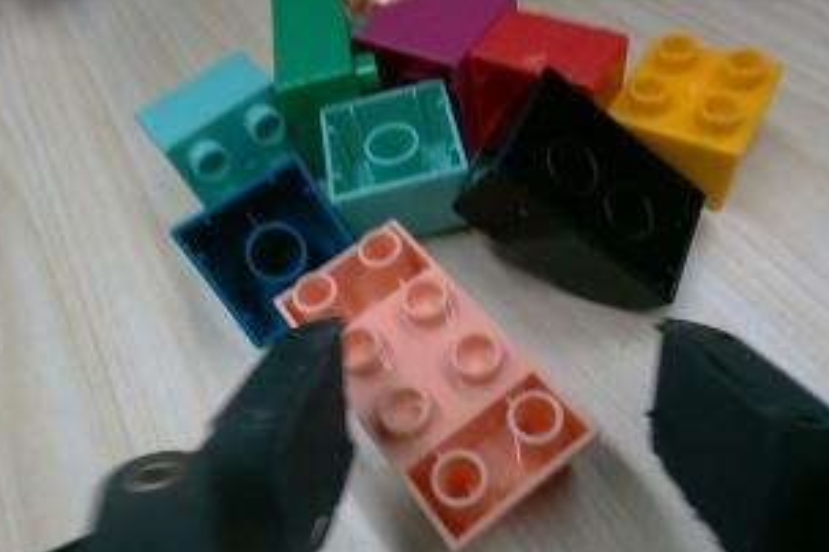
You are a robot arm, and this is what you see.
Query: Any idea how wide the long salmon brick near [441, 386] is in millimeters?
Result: Around 30 mm
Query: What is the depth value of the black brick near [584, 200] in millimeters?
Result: Around 124 mm
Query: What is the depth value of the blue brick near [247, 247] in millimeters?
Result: Around 132 mm
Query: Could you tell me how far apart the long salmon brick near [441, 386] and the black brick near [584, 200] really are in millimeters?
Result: Around 49 mm
